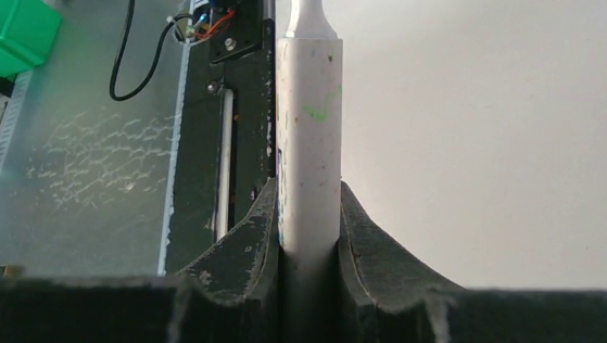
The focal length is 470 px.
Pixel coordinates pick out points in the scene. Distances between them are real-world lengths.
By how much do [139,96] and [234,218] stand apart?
0.248 m

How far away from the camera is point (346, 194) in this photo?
129mm

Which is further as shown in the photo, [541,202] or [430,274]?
[541,202]

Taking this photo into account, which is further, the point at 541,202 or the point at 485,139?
the point at 485,139

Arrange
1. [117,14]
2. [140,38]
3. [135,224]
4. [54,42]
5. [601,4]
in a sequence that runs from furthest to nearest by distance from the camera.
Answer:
1. [54,42]
2. [117,14]
3. [140,38]
4. [135,224]
5. [601,4]

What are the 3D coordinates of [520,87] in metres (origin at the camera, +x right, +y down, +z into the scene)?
(0.171, -0.066, 0.360)

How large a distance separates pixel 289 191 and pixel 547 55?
13.66 inches

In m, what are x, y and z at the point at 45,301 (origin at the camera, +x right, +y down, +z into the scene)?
(-0.019, 0.009, 0.034)

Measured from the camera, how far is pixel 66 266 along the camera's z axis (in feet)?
1.757

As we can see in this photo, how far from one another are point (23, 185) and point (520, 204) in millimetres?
622

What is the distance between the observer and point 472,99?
0.377m

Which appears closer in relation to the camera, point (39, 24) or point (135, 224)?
point (135, 224)

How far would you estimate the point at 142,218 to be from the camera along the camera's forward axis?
505 millimetres

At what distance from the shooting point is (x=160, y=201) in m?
0.503

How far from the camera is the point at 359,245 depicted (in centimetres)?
9.3

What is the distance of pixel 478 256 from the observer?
1.085 feet

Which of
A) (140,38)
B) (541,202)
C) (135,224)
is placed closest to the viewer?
(541,202)

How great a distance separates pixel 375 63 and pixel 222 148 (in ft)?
0.587

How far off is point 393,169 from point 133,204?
29.6cm

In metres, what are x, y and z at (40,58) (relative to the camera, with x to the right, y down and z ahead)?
(-0.428, -0.185, 0.755)

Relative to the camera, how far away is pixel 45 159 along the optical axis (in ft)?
2.121

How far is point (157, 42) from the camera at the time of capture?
0.625 meters
